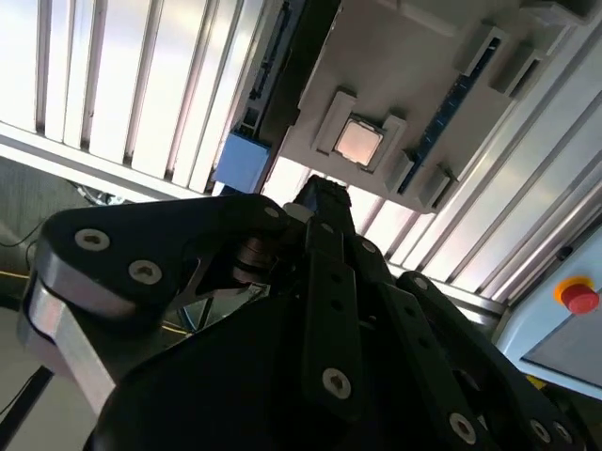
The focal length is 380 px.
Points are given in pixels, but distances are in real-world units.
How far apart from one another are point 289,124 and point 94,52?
0.232 meters

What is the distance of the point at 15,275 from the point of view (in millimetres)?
1539

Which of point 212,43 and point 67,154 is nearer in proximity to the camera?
point 212,43

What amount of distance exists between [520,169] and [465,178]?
0.166ft

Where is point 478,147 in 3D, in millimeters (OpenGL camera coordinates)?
(159, 67, -329)

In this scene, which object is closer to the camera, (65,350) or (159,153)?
(65,350)

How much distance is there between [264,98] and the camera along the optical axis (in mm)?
167

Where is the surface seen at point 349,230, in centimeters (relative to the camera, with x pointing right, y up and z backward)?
(1.8, -0.2, -13.3)

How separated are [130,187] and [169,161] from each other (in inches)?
2.00

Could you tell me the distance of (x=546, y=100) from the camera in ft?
1.024

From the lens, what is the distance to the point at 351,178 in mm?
345

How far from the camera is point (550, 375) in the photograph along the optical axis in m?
0.448

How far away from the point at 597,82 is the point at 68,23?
432 millimetres

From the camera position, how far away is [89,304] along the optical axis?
2.68 inches

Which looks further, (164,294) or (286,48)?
(286,48)

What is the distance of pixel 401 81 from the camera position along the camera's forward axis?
299 mm

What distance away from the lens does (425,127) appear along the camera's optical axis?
1.044 ft

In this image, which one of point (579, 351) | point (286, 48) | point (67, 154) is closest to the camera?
point (286, 48)

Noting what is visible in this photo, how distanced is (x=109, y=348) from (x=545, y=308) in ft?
1.451

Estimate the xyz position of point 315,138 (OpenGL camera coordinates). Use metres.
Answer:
(0.014, 0.074, -0.325)

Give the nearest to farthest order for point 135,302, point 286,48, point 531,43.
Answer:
point 135,302, point 286,48, point 531,43

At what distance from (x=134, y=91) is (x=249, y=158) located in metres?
0.203

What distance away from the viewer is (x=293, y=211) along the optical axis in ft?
0.433
